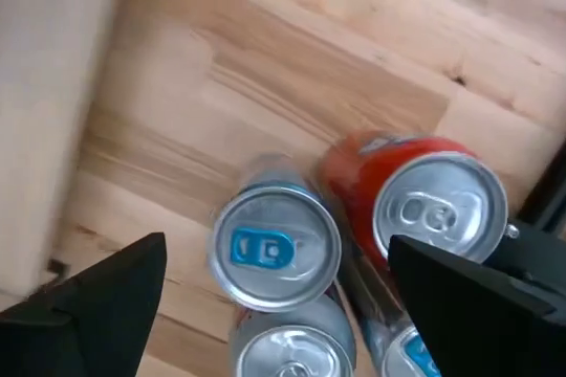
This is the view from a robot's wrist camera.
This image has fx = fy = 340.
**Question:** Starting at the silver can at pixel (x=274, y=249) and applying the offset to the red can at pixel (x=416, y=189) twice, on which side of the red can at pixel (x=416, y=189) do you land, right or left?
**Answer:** Right.

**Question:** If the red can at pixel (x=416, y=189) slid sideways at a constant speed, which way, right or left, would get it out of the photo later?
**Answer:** Left.

